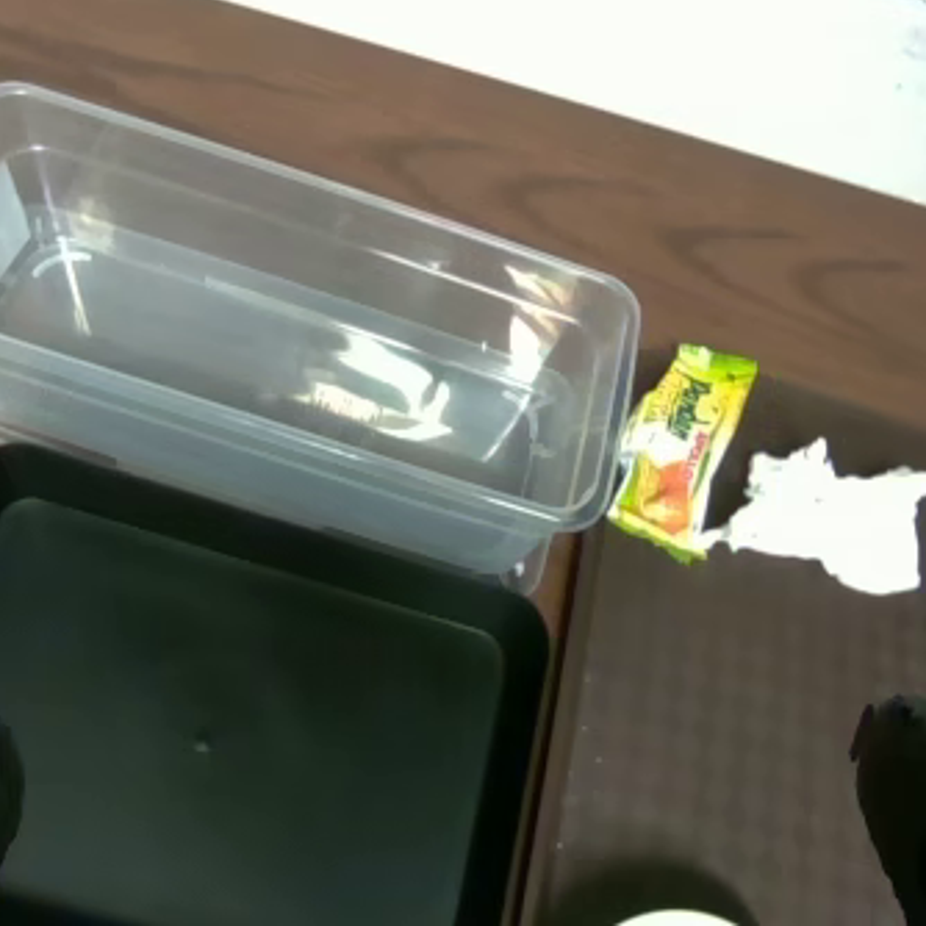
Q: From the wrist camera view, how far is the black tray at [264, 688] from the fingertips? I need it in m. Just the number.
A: 0.326
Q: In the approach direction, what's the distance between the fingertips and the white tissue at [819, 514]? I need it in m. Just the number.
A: 0.340
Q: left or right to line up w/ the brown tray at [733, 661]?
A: right
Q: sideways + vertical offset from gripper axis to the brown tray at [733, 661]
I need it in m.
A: right 0.151, then down 0.233
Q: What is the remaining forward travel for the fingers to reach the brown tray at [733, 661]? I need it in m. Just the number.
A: 0.285
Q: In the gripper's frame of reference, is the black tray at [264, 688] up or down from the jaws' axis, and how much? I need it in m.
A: down 0.209
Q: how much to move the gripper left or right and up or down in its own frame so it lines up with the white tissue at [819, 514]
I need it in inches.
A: right 8.1, then down 7.1
